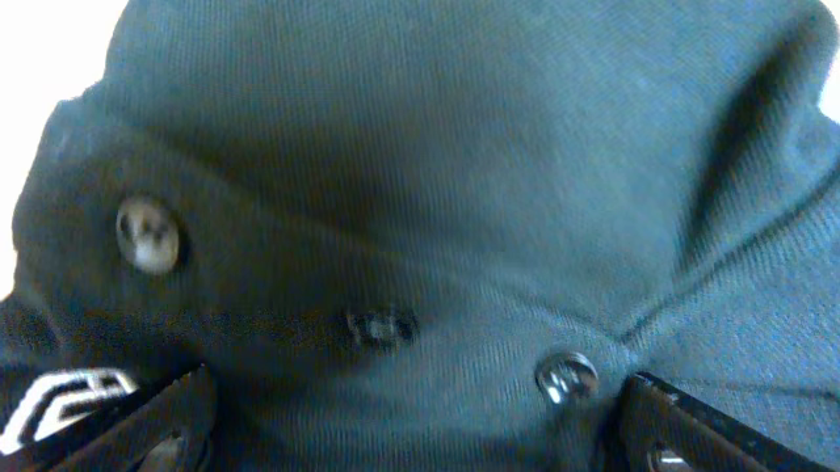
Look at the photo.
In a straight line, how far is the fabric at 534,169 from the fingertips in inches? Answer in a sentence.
Measured at the fingertips, my distance to the fabric at 534,169 is 2 inches.

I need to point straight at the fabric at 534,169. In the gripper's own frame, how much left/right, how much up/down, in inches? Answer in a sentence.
In the end effector's frame, pointing the fingers straight at the fabric at 534,169 calls for a shift of 1 inch to the right and 2 inches up.

